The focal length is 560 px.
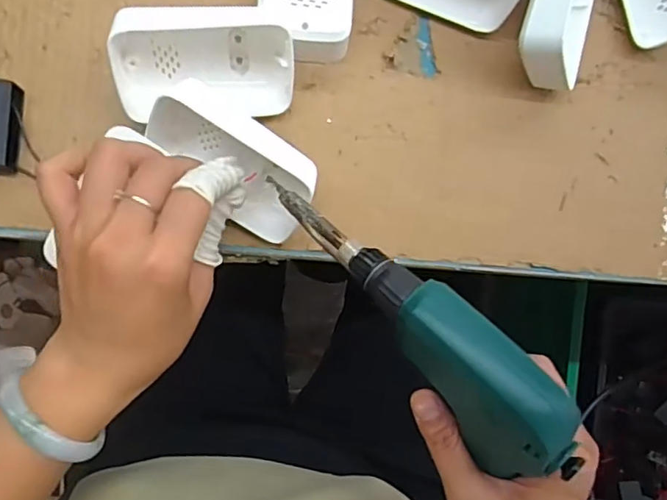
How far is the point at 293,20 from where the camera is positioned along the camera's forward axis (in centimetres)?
33.4

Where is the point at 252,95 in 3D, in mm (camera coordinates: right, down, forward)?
(-48, -88, 339)

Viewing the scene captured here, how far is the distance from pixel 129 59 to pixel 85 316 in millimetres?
147

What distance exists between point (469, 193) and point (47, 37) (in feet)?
0.894

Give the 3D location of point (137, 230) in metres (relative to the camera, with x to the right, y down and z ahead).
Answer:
(-0.089, -0.007, 0.256)

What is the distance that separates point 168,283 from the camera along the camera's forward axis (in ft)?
0.841

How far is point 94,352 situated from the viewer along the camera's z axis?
268mm

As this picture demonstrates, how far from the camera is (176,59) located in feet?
1.090

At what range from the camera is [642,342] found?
82.5 cm

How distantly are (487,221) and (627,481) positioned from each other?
674mm

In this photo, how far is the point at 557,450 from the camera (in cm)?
21.9

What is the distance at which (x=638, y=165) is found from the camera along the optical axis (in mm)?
380

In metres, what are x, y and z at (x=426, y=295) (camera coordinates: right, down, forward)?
(0.040, 0.021, 0.239)

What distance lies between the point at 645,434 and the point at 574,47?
70.4cm

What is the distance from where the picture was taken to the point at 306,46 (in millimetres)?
359

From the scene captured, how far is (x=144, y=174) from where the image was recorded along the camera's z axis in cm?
27.1
